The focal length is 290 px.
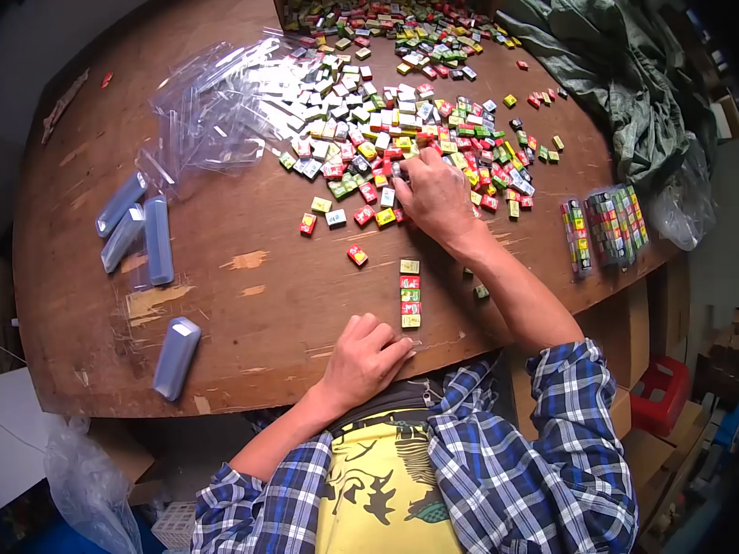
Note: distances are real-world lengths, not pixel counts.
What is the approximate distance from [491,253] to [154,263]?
0.461 m

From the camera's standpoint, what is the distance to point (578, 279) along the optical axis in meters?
0.405

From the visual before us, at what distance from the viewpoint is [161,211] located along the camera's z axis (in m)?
0.341

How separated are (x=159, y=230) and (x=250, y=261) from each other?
159mm

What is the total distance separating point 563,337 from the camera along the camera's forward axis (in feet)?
0.872

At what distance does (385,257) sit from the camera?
0.384 m

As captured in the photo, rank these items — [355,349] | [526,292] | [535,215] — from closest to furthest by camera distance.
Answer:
[526,292] → [355,349] → [535,215]

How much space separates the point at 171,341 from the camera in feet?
1.083

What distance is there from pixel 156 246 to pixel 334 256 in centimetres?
27.4

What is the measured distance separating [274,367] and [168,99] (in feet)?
1.686

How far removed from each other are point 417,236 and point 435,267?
0.165ft

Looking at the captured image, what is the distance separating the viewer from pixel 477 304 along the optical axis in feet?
1.299

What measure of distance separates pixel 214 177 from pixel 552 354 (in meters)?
0.504

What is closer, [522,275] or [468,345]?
[522,275]

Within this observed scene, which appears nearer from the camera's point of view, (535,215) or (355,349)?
(355,349)

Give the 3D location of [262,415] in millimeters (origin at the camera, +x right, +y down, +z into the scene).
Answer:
(-182, 242, 427)

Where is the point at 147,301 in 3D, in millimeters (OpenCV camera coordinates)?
(-356, 39, 357)

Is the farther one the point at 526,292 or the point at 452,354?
the point at 452,354

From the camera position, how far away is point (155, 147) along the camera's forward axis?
1.182ft

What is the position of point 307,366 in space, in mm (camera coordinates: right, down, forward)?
(-86, 124, 377)

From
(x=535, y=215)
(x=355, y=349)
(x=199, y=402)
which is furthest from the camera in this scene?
(x=535, y=215)

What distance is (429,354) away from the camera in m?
0.389

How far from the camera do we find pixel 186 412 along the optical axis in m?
0.361
